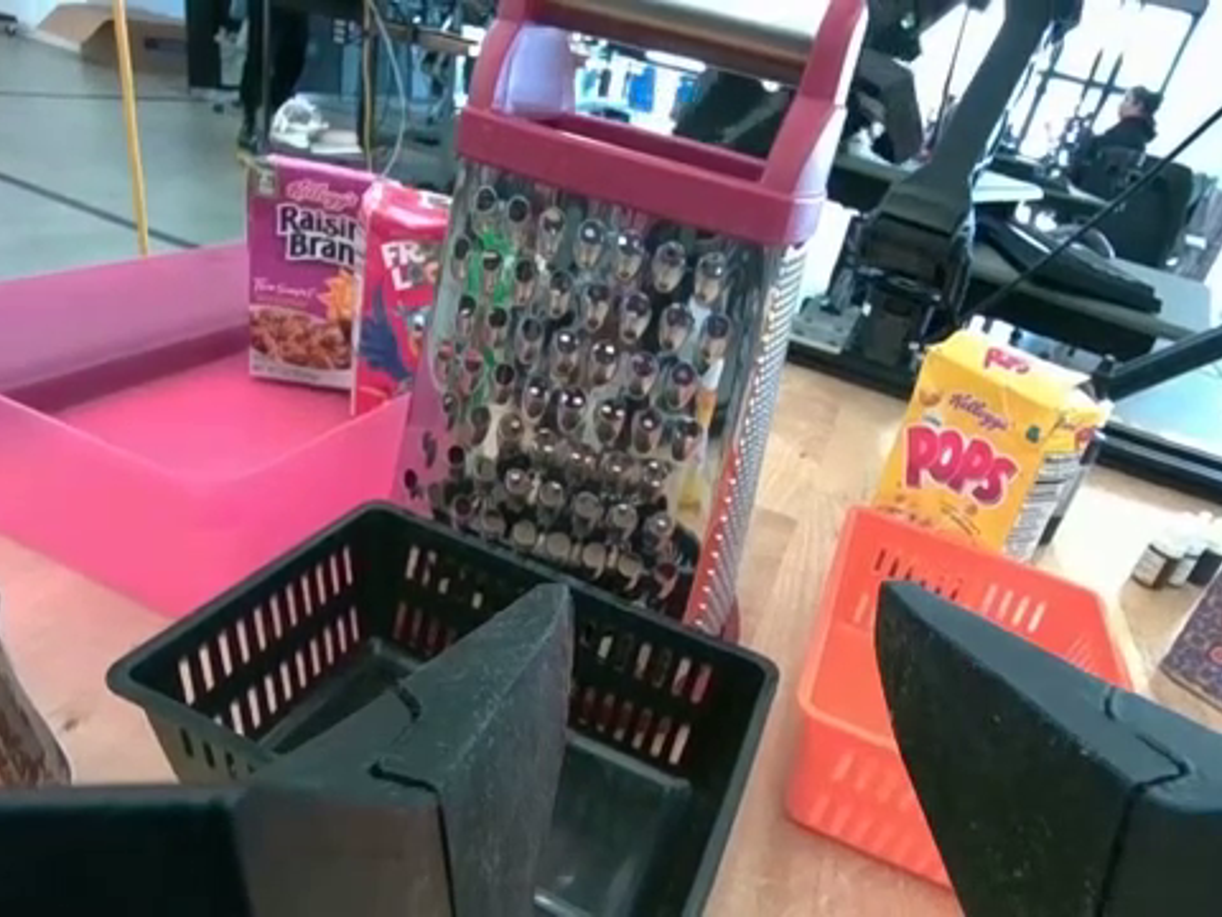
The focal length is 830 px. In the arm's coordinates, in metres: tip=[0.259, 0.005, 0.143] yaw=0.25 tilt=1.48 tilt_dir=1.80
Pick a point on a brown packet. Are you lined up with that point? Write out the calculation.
Brown packet: at (16, 750)
Where the gripper would land, going straight down: below the picture
Error right in the picture ~ -0.091 m
Error up in the picture ~ -0.004 m
Picture right, in the arm's axes = (cos(yaw), sin(yaw)) = (cos(0.25), sin(0.25)) = (0.969, 0.247)
Picture up, in the arm's axes = (-sin(yaw), cos(yaw)) = (-0.247, 0.969)
Move = error right * picture right + error up * picture up = -0.091 * (0.969, 0.247) + (-0.004) * (-0.247, 0.969) = (-0.087, -0.026) m
Goal = tip + move = (0.259, 0.005) + (-0.087, -0.026) = (0.172, -0.021) m
Distance to move = sqrt((-0.087)**2 + (-0.026)**2) = 0.091 m
Lined up (within 0.02 m)? 0.091 >= 0.02, so no
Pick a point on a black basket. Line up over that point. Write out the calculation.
Black basket: at (288, 653)
Where the gripper would land, going straight down: below the picture
Error right in the picture ~ -0.095 m
Error up in the picture ~ 0.121 m
Picture right, in the arm's axes = (cos(yaw), sin(yaw)) = (cos(0.25), sin(0.25)) = (0.969, 0.247)
Picture up, in the arm's axes = (-sin(yaw), cos(yaw)) = (-0.247, 0.969)
Move = error right * picture right + error up * picture up = -0.095 * (0.969, 0.247) + 0.121 * (-0.247, 0.969) = (-0.122, 0.094) m
Goal = tip + move = (0.259, 0.005) + (-0.122, 0.094) = (0.137, 0.099) m
Distance to move = sqrt((-0.122)**2 + 0.094**2) = 0.154 m
Lined up already (within 0.02 m)? 0.154 >= 0.02, so no
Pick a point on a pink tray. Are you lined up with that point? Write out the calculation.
Pink tray: at (103, 472)
Where the gripper would land, going straight down: below the picture
Error right in the picture ~ -0.171 m
Error up in the picture ~ 0.154 m
Picture right, in the arm's axes = (cos(yaw), sin(yaw)) = (cos(0.25), sin(0.25)) = (0.969, 0.247)
Picture up, in the arm's axes = (-sin(yaw), cos(yaw)) = (-0.247, 0.969)
Move = error right * picture right + error up * picture up = -0.171 * (0.969, 0.247) + 0.154 * (-0.247, 0.969) = (-0.204, 0.107) m
Goal = tip + move = (0.259, 0.005) + (-0.204, 0.107) = (0.055, 0.112) m
Distance to move = sqrt((-0.204)**2 + 0.107**2) = 0.230 m
Lined up (within 0.02 m)? 0.230 >= 0.02, so no
